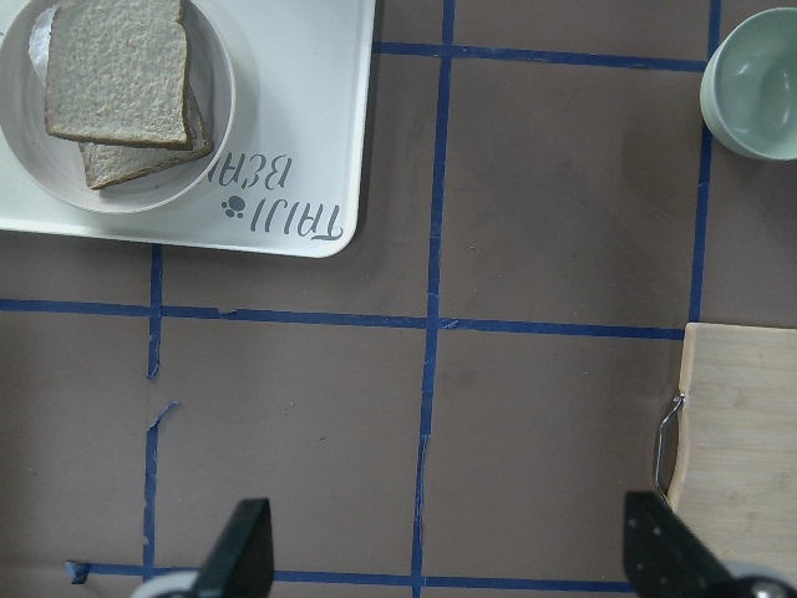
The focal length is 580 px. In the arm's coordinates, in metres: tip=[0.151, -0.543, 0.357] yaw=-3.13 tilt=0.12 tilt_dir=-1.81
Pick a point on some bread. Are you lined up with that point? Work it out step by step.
Bread: pixel (117, 67)
Where the gripper would land: (405, 364)
Error right in the image ≈ -0.224 m
Error up in the image ≈ 0.246 m
Image right, in the arm's axes = (cos(yaw), sin(yaw)) = (cos(-3.13), sin(-3.13)) = (-1.000, -0.012)
Image up, in the arm's axes = (-sin(yaw), cos(yaw)) = (0.012, -1.000)
Move = error right × image right + error up × image up = -0.224 × (-1.000, -0.012) + 0.246 × (0.012, -1.000) = (0.227, -0.243) m
Goal = tip + move = (0.151, -0.543) + (0.227, -0.243) = (0.378, -0.786) m
Distance to move = √(0.227² + (-0.243)²) = 0.333 m
Lined up (within 0.02 m)? 0.333 ≥ 0.02, so no
